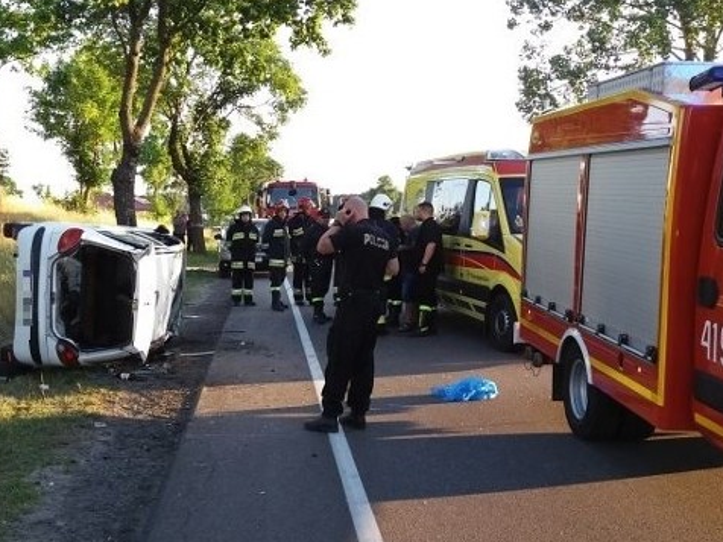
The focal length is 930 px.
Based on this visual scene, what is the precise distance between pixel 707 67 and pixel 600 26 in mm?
24021

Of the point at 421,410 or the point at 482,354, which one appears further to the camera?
the point at 482,354

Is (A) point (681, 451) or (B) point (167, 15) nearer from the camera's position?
(A) point (681, 451)

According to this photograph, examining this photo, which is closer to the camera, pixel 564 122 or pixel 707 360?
pixel 707 360

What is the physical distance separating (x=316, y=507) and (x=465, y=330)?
8.45 metres

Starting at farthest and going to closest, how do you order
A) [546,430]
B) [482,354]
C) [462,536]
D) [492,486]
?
1. [482,354]
2. [546,430]
3. [492,486]
4. [462,536]

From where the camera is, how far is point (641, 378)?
5711mm

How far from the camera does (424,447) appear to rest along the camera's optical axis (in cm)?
696

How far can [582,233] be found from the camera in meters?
7.00

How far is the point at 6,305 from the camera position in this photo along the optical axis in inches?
510

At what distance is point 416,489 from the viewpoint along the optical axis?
19.4 ft

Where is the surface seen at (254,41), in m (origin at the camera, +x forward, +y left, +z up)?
(24.41, 2.81, 6.02)

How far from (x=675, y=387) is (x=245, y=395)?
4573mm

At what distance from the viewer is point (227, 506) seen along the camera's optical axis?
551 cm

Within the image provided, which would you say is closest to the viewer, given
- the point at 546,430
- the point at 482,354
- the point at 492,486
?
the point at 492,486

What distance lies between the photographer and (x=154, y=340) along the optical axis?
1023cm

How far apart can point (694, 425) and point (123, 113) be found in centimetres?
1520

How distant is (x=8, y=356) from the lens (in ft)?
29.7

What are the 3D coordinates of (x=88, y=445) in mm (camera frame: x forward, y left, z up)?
(6879, 2041, -1308)

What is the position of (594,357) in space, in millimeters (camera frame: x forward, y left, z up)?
(6664, -1649, -614)

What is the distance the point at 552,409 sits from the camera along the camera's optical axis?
27.3 ft

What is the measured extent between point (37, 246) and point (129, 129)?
10.6m

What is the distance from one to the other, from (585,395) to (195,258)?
2594cm
